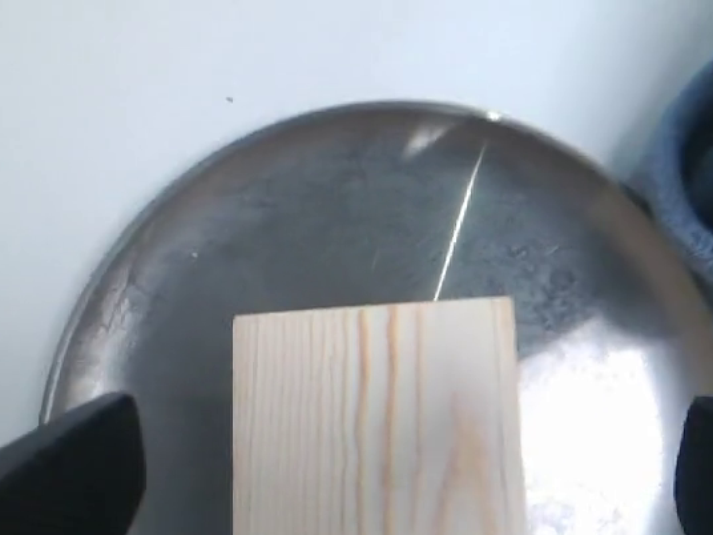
**Does the hand's line of travel pass the plate at <310, 201> at a distance of 2 cm or less? Answer in JSON.**
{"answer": false}

**How far must I push the gripper forward so the fingertips line up with the plate at <310, 201>? Answer in cm. Answer in JSON.**
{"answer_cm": 16.7}

